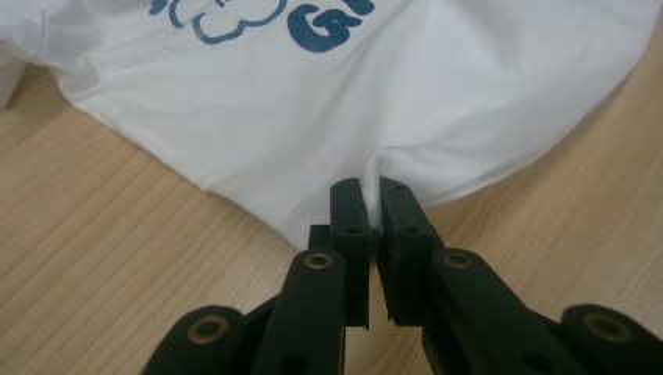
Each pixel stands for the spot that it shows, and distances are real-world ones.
Input: How long would a straight line from the spot at (275, 150) to the spot at (465, 85) be? Reply in plain English.
Output: roughly 85mm
Input: How long would a straight line from the spot at (390, 347) to the spot at (249, 50) be? Reply in plain English.
Output: roughly 151mm
Input: How long would a straight line from the spot at (41, 288) to the spot at (52, 158) be? Reply in plain English.
Output: roughly 64mm
Input: I'm checking: the spot at (557, 16) further than 70mm from the camera? Reply YES or NO.
Output: YES
